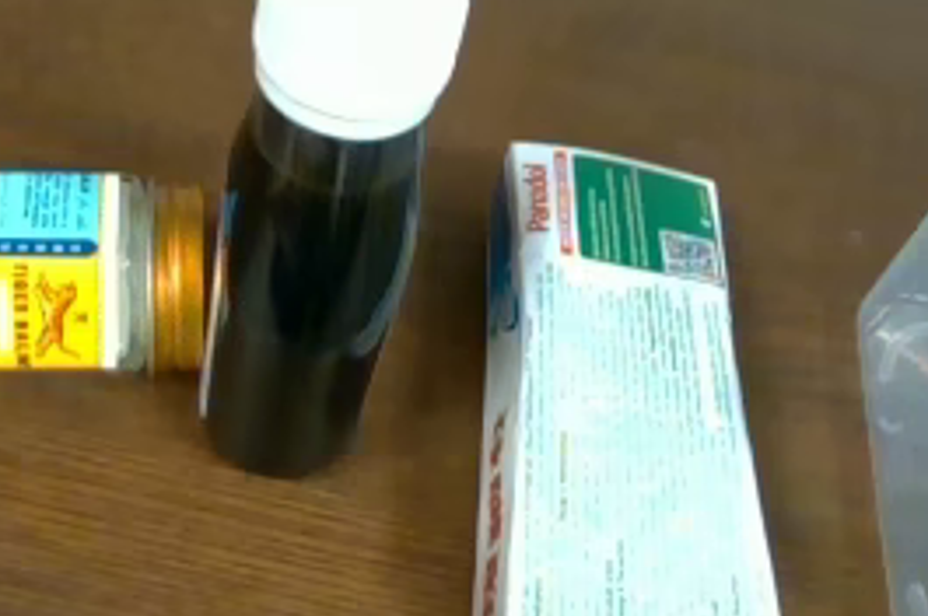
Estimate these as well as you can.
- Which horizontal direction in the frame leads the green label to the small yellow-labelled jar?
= left
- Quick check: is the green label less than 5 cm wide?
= yes
